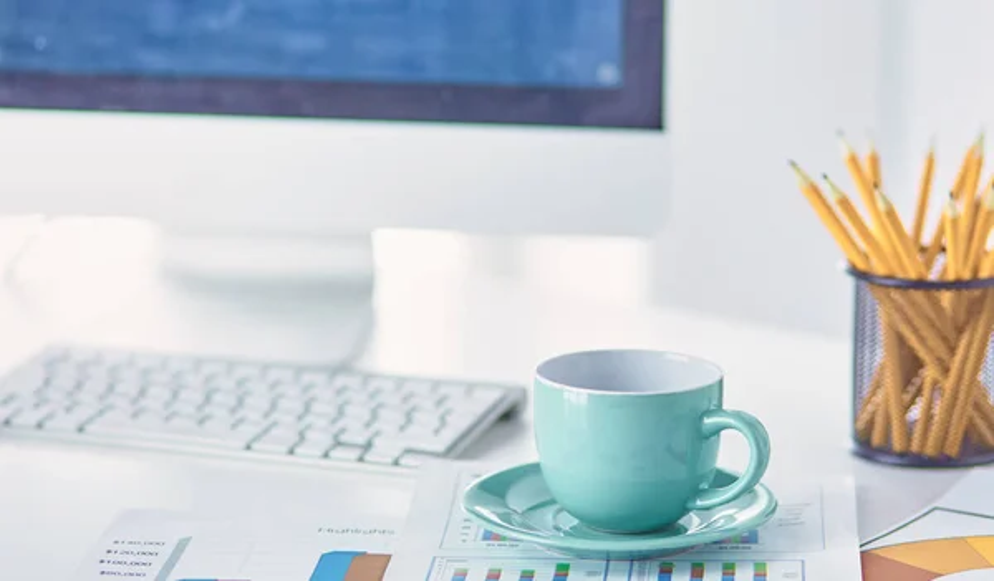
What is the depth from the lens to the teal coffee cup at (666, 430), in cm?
104.8
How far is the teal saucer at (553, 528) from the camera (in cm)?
106.8
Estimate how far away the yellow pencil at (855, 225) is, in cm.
119.9
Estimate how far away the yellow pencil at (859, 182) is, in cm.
120.8
